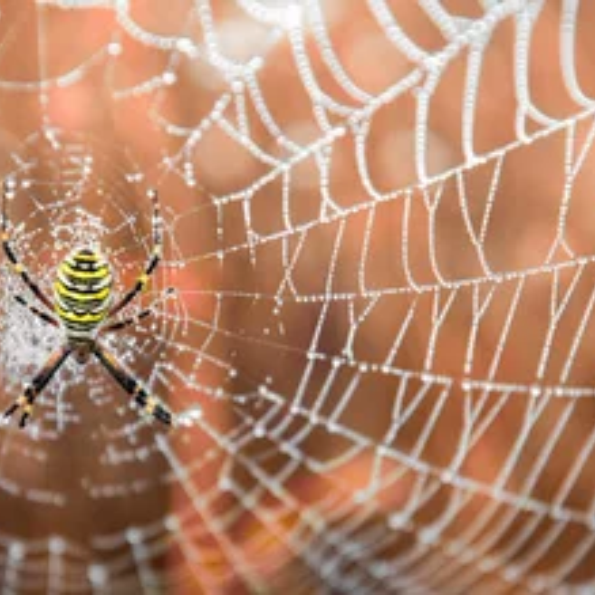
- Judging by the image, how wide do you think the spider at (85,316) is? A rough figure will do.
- around 3 cm
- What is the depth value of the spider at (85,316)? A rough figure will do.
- around 26 cm
